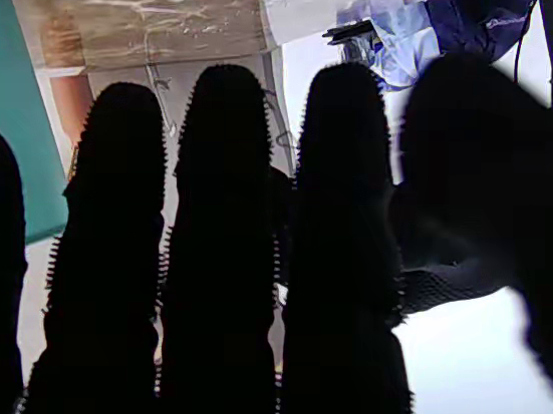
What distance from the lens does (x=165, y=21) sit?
1.702 feet

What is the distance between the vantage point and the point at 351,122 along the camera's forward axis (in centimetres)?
10.4

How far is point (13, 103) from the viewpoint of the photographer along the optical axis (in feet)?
0.880

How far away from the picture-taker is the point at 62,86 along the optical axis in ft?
2.471

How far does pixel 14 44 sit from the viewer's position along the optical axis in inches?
10.81

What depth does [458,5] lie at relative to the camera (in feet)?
3.847

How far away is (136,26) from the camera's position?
20.10 inches
